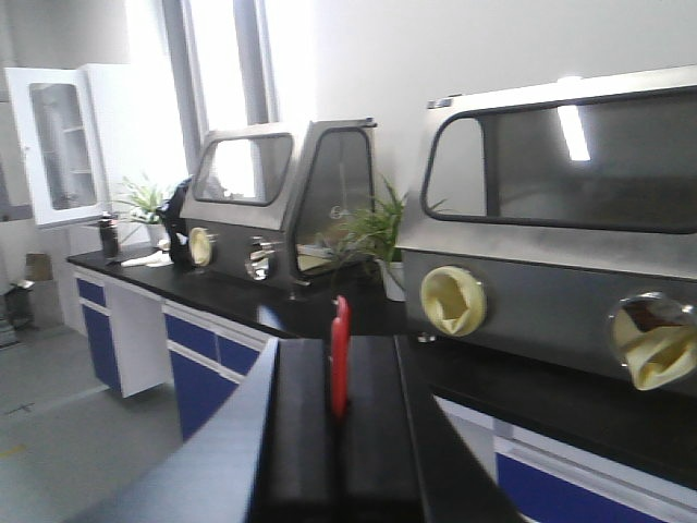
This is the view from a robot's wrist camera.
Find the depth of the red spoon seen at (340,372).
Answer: around 10.3 centimeters
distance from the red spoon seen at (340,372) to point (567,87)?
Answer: around 109.8 centimeters
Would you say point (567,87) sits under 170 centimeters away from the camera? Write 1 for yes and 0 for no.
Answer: 1
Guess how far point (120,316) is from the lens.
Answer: around 253.2 centimeters
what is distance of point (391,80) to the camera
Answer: around 227.5 centimeters
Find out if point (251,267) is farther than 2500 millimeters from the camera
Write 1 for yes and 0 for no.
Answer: 0
